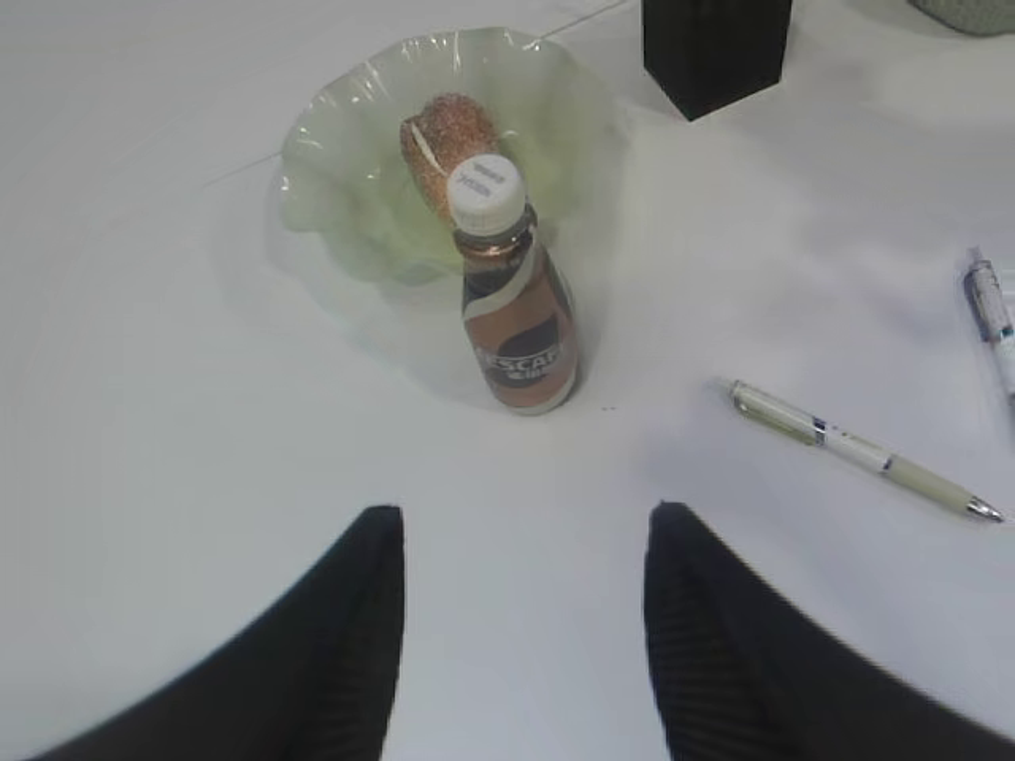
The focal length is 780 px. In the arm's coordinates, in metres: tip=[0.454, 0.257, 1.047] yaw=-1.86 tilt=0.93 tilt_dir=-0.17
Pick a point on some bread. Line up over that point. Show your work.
Bread: pixel (436, 127)
Going straight down, the gripper lands at: (610, 749)
Error right in the image ≈ -0.085 m
Error up in the image ≈ 0.344 m
Image right, in the arm's axes = (cos(yaw), sin(yaw)) = (cos(-1.86), sin(-1.86)) = (-0.285, -0.958)
Image up, in the arm's axes = (-sin(yaw), cos(yaw)) = (0.958, -0.285)
Move = error right × image right + error up × image up = -0.085 × (-0.285, -0.958) + 0.344 × (0.958, -0.285) = (0.354, -0.017) m
Target = tip + move = (0.454, 0.257) + (0.354, -0.017) = (0.808, 0.240) m
Distance to move = √(0.354² + (-0.017)²) = 0.354 m
Already lined up (within 0.02 m)? 0.354 ≥ 0.02, so no
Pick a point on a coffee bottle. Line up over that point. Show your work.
Coffee bottle: pixel (516, 302)
Going straight down, the gripper lands at: (610, 749)
Error right in the image ≈ -0.028 m
Error up in the image ≈ 0.174 m
Image right, in the arm's axes = (cos(yaw), sin(yaw)) = (cos(-1.86), sin(-1.86)) = (-0.285, -0.958)
Image up, in the arm's axes = (-sin(yaw), cos(yaw)) = (0.958, -0.285)
Move = error right × image right + error up × image up = -0.028 × (-0.285, -0.958) + 0.174 × (0.958, -0.285) = (0.175, -0.023) m
Target = tip + move = (0.454, 0.257) + (0.175, -0.023) = (0.629, 0.234) m
Distance to move = √(0.175² + (-0.023)²) = 0.177 m
Already lined up (within 0.02 m)? 0.177 ≥ 0.02, so no
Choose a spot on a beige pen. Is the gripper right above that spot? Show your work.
Beige pen: pixel (865, 452)
Going straight down, the gripper lands at: (610, 749)
Error right in the image ≈ 0.135 m
Error up in the image ≈ 0.131 m
Image right, in the arm's axes = (cos(yaw), sin(yaw)) = (cos(-1.86), sin(-1.86)) = (-0.285, -0.958)
Image up, in the arm's axes = (-sin(yaw), cos(yaw)) = (0.958, -0.285)
Move = error right × image right + error up × image up = 0.135 × (-0.285, -0.958) + 0.131 × (0.958, -0.285) = (0.087, -0.167) m
Target = tip + move = (0.454, 0.257) + (0.087, -0.167) = (0.541, 0.090) m
Distance to move = √(0.087² + (-0.167)²) = 0.188 m
Lined up (within 0.02 m)? 0.188 ≥ 0.02, so no
